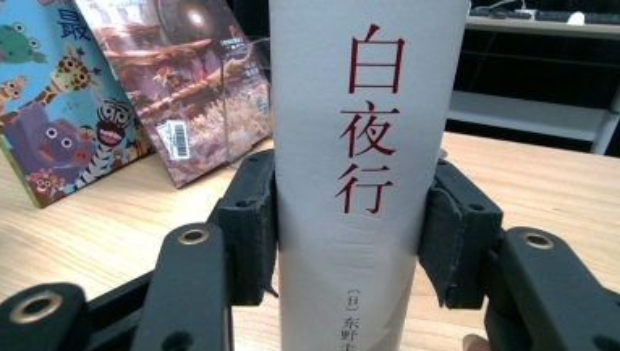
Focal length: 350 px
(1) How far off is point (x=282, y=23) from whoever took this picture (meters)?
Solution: 0.068 meters
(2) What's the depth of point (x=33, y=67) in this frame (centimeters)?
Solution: 31.0 centimeters
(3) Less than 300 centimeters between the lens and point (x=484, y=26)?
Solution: yes
